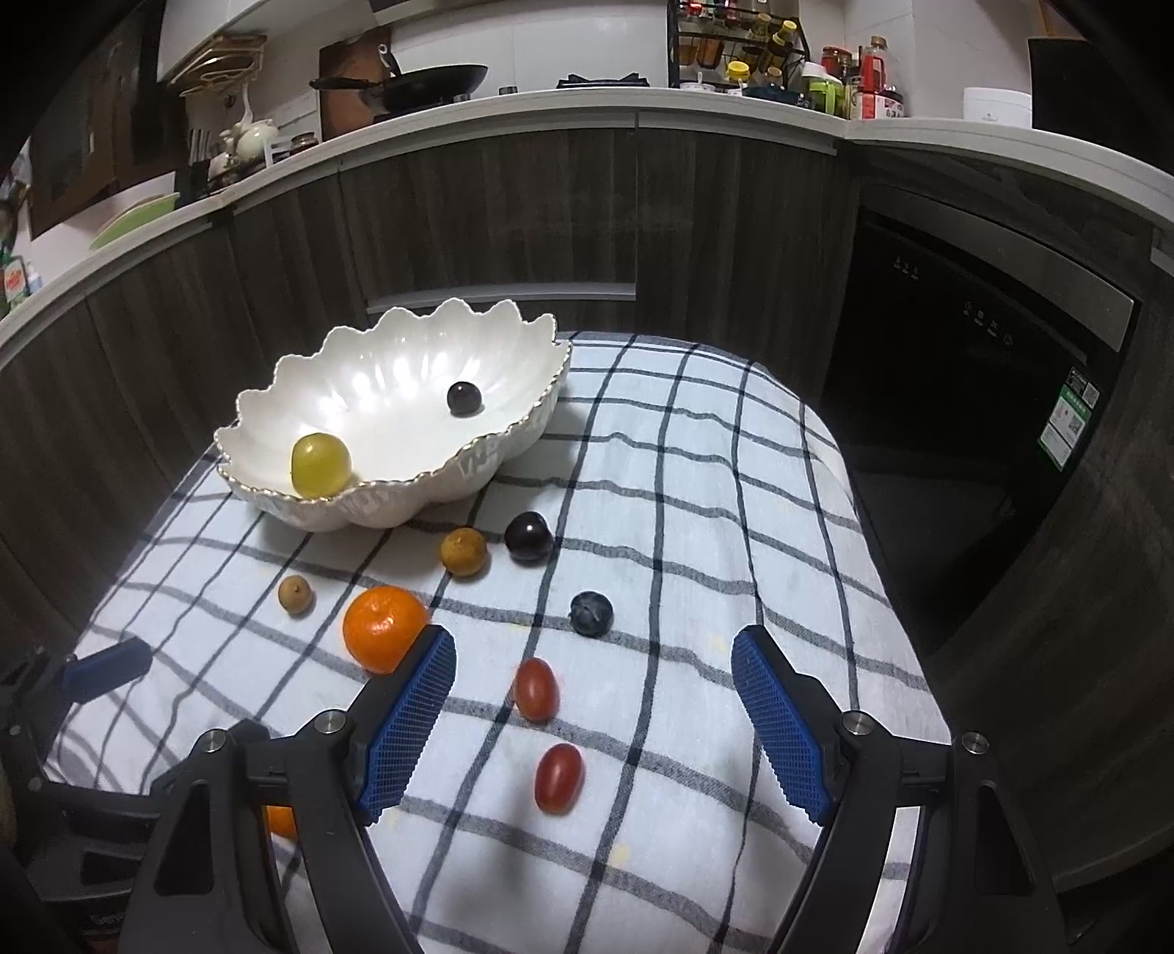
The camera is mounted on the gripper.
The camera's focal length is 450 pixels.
How far is the tangerine located at <385, 621> to the blueberry located at <593, 614>? I need it in cm.
=> ~9.8 centimetres
Please work out how wide the dark cherry located at <527, 534> is. I need it in cm.
=> ~2.6 centimetres
how far away is the green grape from the camera in this shot
I need it in cm.
=> ~26.0 centimetres
distance camera the dark cherry located at <527, 534>
I need it in cm.
=> ~24.3 centimetres
